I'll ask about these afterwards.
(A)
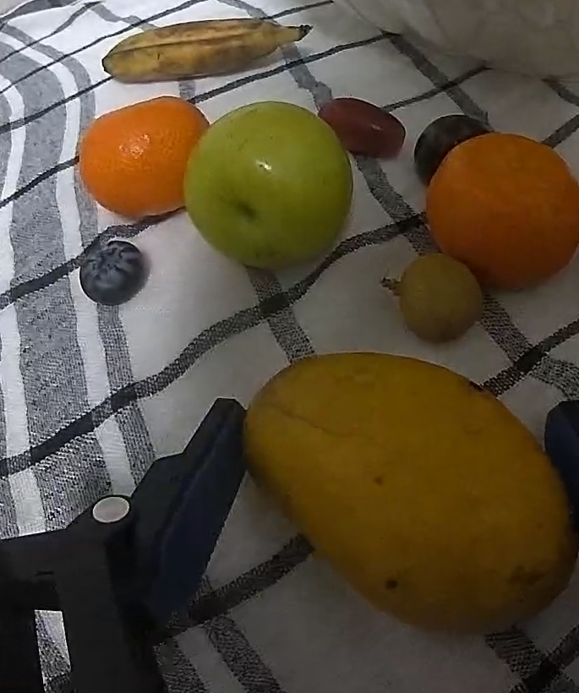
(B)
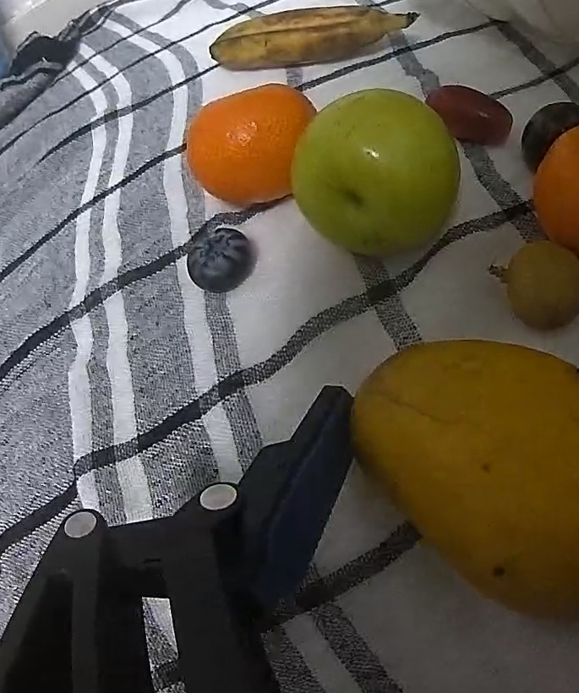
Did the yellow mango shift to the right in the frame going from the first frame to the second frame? yes
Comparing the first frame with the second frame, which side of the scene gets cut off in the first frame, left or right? left
